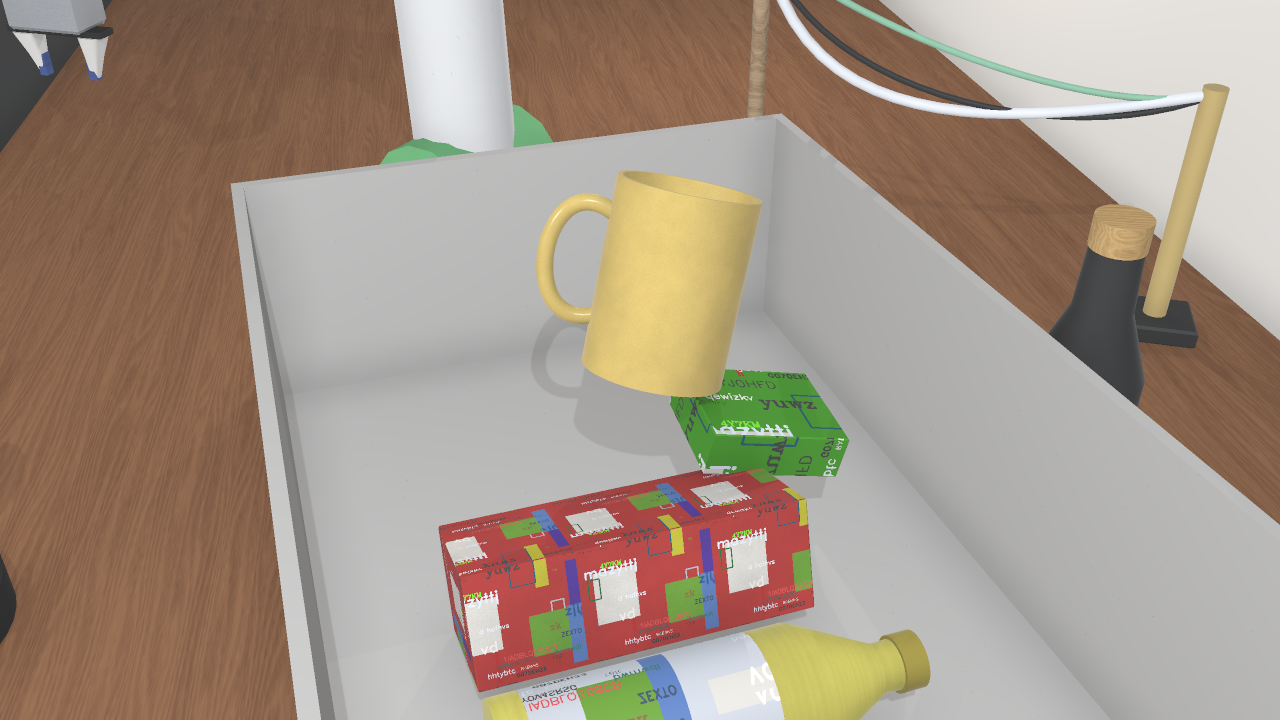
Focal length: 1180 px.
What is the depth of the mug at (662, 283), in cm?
67.5
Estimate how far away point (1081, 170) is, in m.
1.245
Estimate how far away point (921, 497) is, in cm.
77.1
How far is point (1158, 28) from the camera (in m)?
1.089
